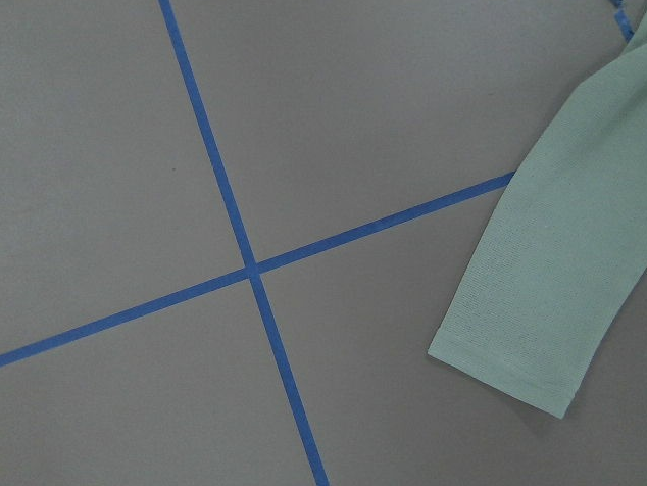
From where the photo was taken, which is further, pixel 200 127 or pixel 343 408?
pixel 200 127

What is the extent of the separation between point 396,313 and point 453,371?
0.218ft

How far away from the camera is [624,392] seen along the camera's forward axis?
15.29 inches

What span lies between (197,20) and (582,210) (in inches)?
15.54

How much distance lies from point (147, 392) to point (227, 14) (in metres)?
0.355

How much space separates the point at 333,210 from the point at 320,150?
0.187 feet

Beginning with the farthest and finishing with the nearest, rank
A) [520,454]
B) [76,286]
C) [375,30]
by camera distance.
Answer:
[375,30] > [76,286] > [520,454]

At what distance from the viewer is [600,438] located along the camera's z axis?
15.10 inches

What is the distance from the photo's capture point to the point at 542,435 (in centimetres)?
38.6

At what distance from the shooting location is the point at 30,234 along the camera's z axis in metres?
0.429

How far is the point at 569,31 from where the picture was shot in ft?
1.445

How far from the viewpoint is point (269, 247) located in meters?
0.419

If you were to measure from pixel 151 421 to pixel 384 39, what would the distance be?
15.73 inches

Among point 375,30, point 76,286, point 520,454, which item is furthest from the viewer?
point 375,30

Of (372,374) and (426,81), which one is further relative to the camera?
(426,81)

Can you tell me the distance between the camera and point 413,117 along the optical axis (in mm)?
433

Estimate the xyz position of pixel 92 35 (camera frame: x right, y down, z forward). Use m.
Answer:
(-0.223, -0.200, 0.458)

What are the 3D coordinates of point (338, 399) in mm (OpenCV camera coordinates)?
(12, 131, 397)

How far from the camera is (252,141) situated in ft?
1.428

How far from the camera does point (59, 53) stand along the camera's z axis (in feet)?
1.497

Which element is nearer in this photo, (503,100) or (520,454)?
(520,454)

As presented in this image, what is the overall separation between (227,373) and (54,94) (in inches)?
12.15

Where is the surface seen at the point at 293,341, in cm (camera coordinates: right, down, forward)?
(-2.6, 8.4, 40.6)
